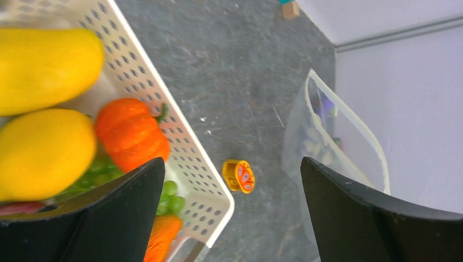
Prompt: A vertical line starts at the photo's centre and slides sideways. To cross the orange pumpkin before reaching a side edge, which way should it slide, right or left?
Response: Left

Prompt: Assuming x increases rightward, does the yellow mango have a larger x-coordinate than the image's centre pixel?
Response: No

Prompt: In standard image pixel coordinates, would the check x(the orange pumpkin) > x(the yellow mango) pass?
Response: Yes

